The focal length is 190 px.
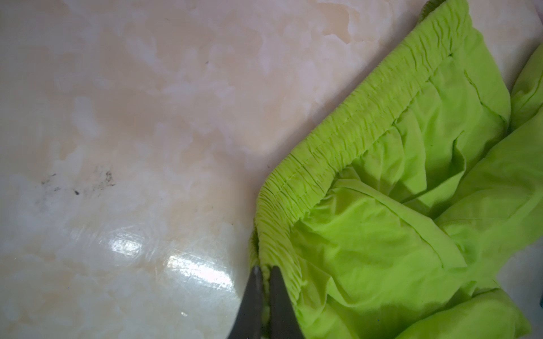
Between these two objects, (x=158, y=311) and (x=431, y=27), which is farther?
(x=431, y=27)

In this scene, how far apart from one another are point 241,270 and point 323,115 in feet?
0.509

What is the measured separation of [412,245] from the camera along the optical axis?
0.185m

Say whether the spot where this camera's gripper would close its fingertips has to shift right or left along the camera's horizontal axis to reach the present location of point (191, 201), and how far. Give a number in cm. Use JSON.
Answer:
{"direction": "left", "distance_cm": 5.9}

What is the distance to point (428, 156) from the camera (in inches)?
8.29

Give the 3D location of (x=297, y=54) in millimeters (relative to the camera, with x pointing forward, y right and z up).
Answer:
(165, 28, 94)

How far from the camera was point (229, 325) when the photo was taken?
0.178 meters

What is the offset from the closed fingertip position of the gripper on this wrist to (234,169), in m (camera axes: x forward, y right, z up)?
(0.067, -0.026, 0.051)

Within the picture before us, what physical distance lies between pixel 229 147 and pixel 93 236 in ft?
0.378

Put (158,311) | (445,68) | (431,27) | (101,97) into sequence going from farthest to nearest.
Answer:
(445,68) → (431,27) → (158,311) → (101,97)

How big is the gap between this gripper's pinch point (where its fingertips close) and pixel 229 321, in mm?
121

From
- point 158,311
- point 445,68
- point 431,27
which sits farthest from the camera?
point 445,68

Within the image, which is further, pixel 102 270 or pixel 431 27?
pixel 431 27

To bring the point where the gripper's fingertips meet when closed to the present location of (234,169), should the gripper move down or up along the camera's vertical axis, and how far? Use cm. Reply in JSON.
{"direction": "up", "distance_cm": 5.1}

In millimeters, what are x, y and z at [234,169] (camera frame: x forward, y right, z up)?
(161, -26, -1)

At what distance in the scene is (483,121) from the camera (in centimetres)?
22.7

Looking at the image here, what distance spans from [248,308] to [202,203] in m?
0.102

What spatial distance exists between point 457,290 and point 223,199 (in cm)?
28.3

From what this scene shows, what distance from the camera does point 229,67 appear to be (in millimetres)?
151

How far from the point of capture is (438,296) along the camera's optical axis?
208 mm

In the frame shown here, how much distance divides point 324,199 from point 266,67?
12.1 cm

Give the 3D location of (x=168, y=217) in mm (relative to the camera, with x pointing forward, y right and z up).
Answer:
(151, -76, -36)

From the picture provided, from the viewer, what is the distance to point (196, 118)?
148mm

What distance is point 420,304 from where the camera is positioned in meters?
0.207

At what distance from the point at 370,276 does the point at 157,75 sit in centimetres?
24.6

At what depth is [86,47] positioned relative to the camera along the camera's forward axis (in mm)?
123

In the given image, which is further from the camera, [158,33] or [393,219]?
[393,219]
